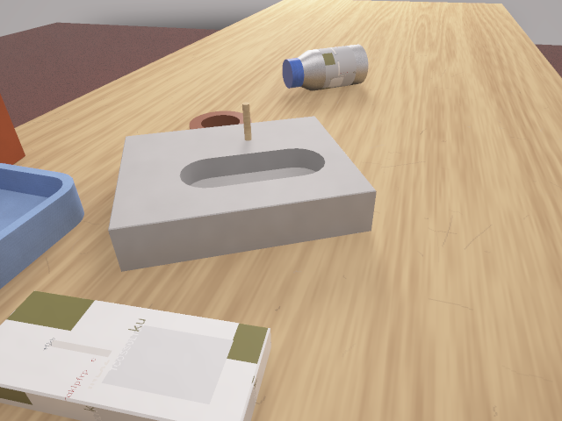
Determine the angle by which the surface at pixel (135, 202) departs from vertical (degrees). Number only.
90

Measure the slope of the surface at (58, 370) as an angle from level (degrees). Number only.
0

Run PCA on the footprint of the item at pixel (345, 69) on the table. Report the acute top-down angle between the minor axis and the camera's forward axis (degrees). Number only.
22

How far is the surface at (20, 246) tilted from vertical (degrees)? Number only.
0

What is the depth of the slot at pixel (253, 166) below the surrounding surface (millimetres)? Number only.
14

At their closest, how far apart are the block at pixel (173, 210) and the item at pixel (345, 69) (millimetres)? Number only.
126

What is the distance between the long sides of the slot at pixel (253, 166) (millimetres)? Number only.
38

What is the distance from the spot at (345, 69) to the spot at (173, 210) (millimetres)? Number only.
299

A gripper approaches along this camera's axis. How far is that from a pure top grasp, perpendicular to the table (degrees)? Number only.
56

